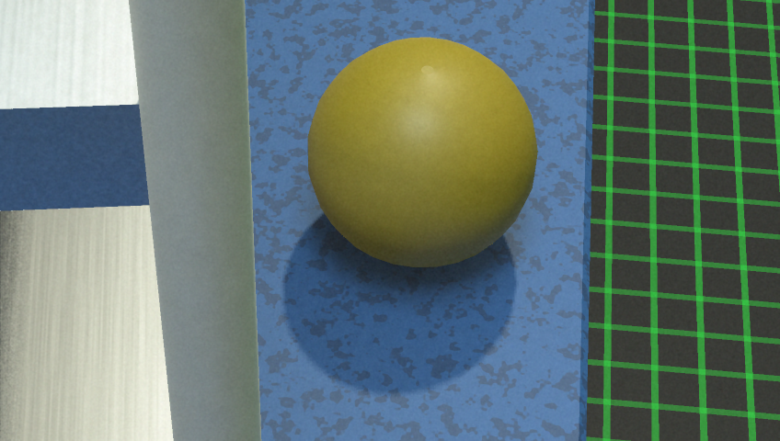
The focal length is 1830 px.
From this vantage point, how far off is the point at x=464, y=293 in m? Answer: 0.460 m
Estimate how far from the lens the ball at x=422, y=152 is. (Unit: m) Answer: 0.423 m
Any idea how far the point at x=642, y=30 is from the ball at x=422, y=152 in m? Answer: 1.343 m
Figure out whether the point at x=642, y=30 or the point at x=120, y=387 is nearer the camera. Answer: the point at x=120, y=387
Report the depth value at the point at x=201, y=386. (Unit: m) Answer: 0.233 m
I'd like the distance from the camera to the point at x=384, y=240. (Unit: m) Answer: 0.436 m
